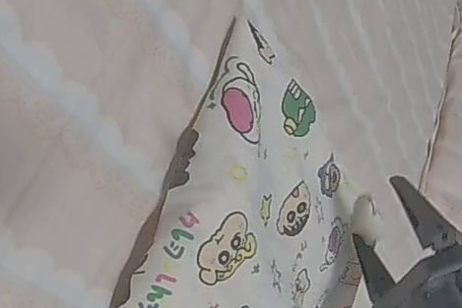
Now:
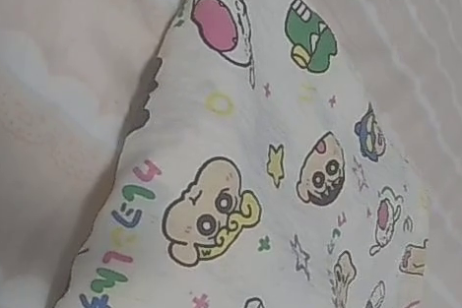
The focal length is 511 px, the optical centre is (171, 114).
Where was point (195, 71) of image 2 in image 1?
[223, 147]
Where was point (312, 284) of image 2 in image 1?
[281, 295]
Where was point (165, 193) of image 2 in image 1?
[200, 236]
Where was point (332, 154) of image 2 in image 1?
[302, 197]
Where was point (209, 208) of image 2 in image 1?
[226, 246]
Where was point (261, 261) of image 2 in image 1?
[253, 280]
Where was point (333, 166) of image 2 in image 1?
[302, 206]
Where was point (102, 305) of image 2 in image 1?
out of view
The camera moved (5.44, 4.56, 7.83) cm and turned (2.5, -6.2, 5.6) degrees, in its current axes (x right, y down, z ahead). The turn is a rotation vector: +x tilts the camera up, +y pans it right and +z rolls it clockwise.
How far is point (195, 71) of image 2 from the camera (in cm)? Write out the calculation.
Match in image 1: (223, 147)
Lens distortion: small
Without the rotation = (223, 147) rotated by (-2.5, 6.2, -5.6) degrees = (284, 162)
Disparity in y = 162 − 71 = 91 px
Pixels from centre = 162 − 114 = 48 px
Depth = (focal length × move down − pixels from centre × move ahead) ÷ disparity = (511 × 4.56 − 48 × 7.83) ÷ 91 = (2330.16 − 375.84) ÷ 91 = 1954.32 ÷ 91 = 21.5 cm
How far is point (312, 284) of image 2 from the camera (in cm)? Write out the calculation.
Match in image 1: (281, 295)
Lens distortion: too large to triangulate
Estimated depth ≈ 26.4 cm
